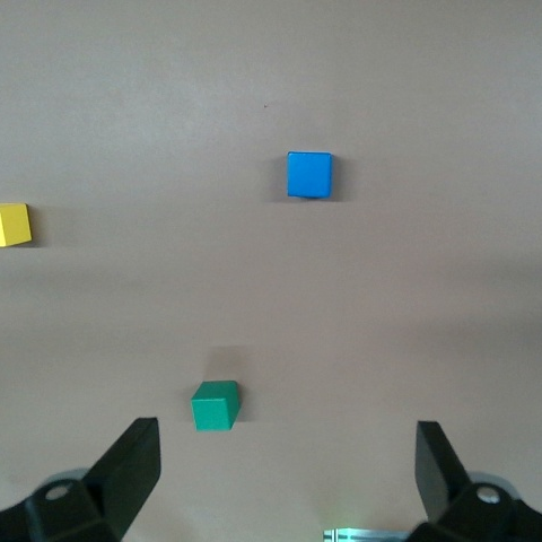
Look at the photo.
In reality, the blue block seen at (309, 168) is 5.0 cm wide.
Relative to the camera, the blue block seen at (309, 168) sits at a depth of 49.6 cm.
